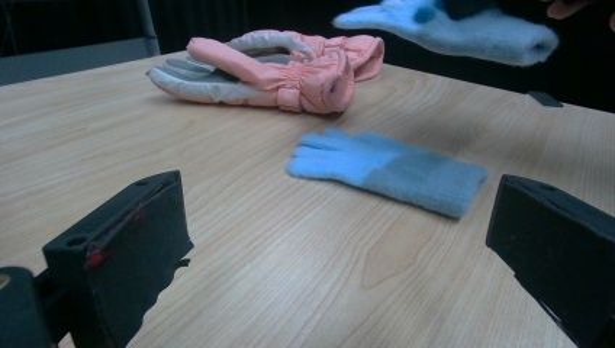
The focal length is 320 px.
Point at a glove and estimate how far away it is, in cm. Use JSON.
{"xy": [374, 163], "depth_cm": 22.8}
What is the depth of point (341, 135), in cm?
27.0
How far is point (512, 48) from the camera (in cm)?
17.6
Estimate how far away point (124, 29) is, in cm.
144.1
